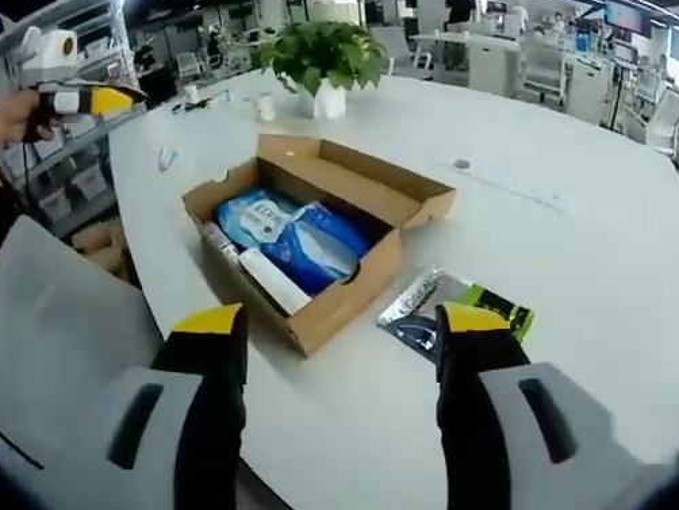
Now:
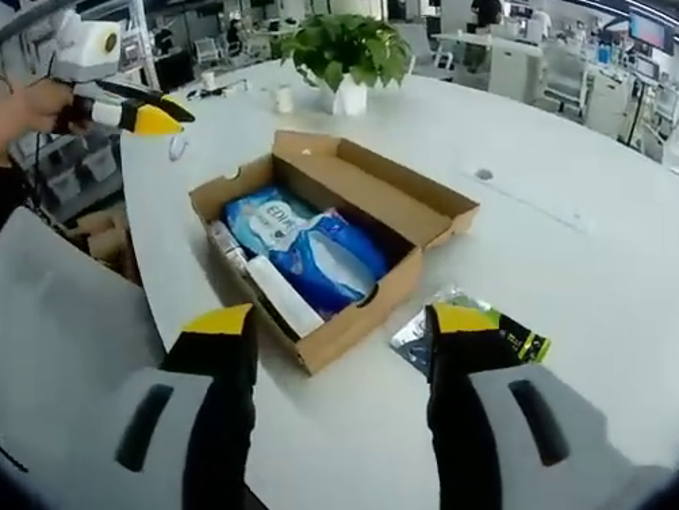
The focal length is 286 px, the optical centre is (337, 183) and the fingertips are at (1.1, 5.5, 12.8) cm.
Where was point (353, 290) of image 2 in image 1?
[338, 271]
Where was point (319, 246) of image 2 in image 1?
[306, 235]
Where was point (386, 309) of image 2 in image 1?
[371, 288]
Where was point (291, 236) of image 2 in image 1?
[278, 229]
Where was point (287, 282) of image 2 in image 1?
[277, 268]
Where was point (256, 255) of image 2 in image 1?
[247, 248]
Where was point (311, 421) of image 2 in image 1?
[307, 399]
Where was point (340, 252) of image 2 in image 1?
[325, 239]
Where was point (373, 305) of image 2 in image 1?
[358, 282]
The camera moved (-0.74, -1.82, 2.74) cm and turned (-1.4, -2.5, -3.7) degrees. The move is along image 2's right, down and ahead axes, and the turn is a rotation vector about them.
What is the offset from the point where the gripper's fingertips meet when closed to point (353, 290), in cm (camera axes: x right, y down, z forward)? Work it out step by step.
Same point in image 1: (338, 271)
Lens distortion: too large to triangulate
Depth by eye ≈ 26.2 cm
Right of the camera ≈ 1.5 cm
Down from the camera ≈ 10.4 cm
From the fingertips = (right, down, depth) − fingertips = (1.5, 10.4, 26.2) − (1.1, 5.5, 12.8) = (0.4, 4.9, 13.4) cm
Is that point where the fingertips would close? no
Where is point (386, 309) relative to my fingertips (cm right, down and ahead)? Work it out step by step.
Same point in image 1: (371, 288)
Lens distortion: too large to triangulate
Depth by eye ≈ 27.6 cm
Right of the camera ≈ 5.1 cm
Down from the camera ≈ 13.2 cm
From the fingertips = (right, down, depth) − fingertips = (5.1, 13.2, 27.6) − (1.1, 5.5, 12.8) = (4.0, 7.7, 14.8) cm
Is that point where the fingertips would close? no
